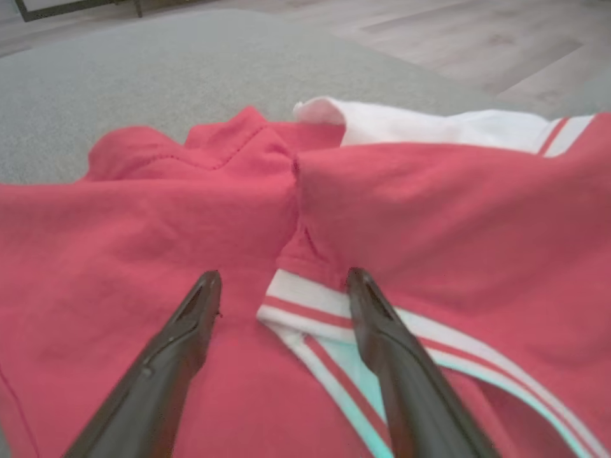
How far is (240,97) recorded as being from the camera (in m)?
0.24

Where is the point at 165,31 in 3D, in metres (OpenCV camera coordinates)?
(-0.163, -0.231, 0.368)

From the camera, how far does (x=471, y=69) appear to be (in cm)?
133.6

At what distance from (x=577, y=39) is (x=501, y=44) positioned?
522 mm

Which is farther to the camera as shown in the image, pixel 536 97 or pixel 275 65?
pixel 536 97

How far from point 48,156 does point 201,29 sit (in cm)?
26.7

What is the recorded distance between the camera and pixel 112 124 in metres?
0.21

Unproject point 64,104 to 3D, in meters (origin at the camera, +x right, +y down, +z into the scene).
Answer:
(-0.187, -0.098, 0.234)

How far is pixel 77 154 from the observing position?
0.19 metres

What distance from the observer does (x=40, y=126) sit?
0.21 m

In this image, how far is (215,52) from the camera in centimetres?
31.2

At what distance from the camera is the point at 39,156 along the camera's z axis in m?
0.19

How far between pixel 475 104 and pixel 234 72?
19.5 cm

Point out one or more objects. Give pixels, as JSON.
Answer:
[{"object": "striped collar band", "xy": [317, 306]}]

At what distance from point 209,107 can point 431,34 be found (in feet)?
5.83

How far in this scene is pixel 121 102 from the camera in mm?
233

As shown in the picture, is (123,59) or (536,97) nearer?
(123,59)

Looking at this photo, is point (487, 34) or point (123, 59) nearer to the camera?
point (123, 59)
